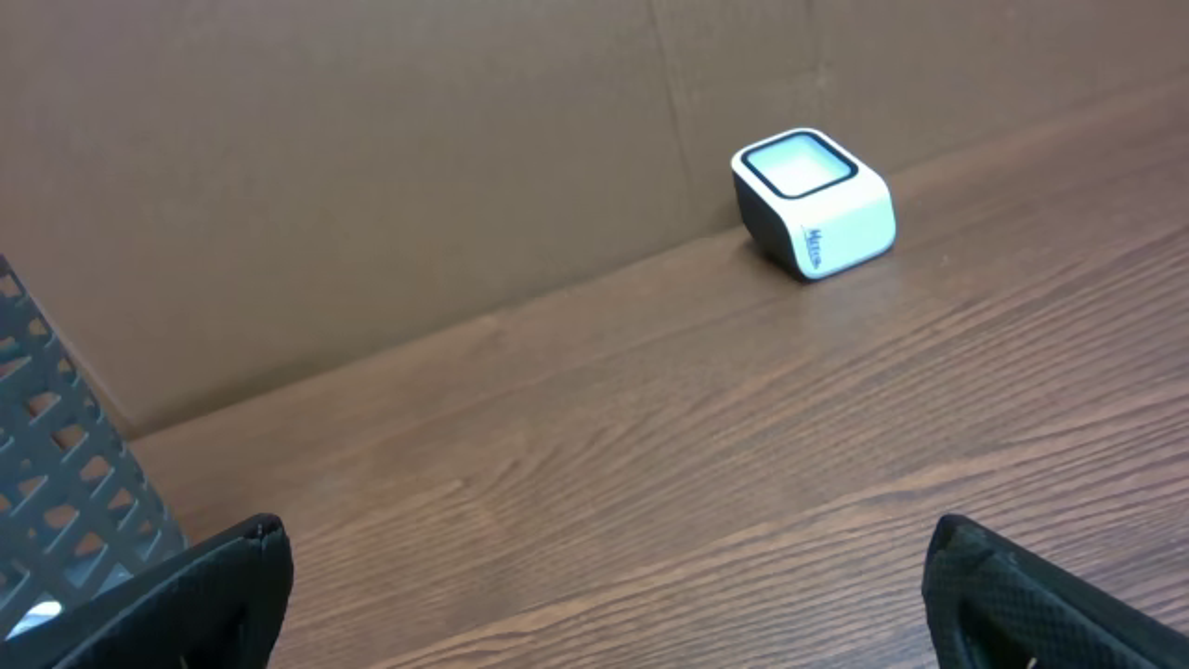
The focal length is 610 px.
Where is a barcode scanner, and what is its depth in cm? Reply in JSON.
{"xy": [814, 201], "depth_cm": 47.2}
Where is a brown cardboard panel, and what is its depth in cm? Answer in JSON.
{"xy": [372, 168], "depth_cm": 57.5}
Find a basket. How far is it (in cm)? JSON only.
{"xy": [67, 487], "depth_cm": 27.8}
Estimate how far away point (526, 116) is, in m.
0.571
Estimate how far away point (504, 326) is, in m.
0.598
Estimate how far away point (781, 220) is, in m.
0.474
